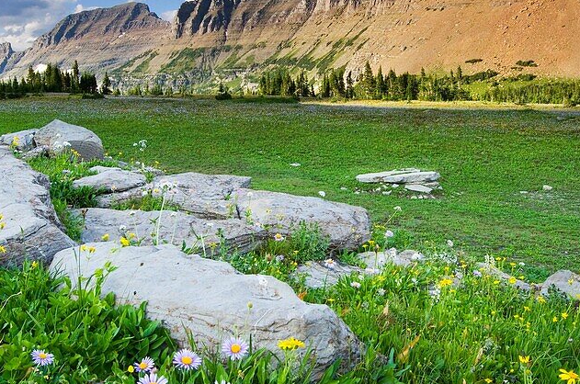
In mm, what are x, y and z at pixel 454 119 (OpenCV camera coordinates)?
(16934, -7500, 50730)

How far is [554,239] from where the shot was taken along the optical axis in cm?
1252

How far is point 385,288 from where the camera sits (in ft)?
22.7

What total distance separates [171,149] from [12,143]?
11.5 meters

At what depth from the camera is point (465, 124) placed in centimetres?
4493

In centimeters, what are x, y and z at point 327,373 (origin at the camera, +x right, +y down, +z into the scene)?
(28, 131, 379)

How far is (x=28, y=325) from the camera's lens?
4.33 metres

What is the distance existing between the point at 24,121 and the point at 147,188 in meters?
30.6

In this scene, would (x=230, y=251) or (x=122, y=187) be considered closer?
(x=230, y=251)

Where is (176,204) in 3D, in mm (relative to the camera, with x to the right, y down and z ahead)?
(-2429, 238, 10852)

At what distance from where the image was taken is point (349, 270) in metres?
8.28

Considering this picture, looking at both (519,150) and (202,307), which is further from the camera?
(519,150)

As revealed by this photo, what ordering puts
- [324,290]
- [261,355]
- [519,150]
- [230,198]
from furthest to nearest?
[519,150]
[230,198]
[324,290]
[261,355]

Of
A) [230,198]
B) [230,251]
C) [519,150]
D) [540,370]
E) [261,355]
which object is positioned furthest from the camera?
[519,150]

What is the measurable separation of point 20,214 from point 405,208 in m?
11.3

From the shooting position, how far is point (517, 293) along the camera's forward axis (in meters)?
7.27

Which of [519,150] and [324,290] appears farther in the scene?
[519,150]

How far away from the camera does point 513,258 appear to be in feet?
35.6

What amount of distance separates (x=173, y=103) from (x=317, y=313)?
75881mm

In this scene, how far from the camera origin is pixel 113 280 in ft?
16.8

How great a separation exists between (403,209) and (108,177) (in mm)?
8389

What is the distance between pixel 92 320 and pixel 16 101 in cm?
7621

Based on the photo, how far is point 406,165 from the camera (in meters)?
23.6
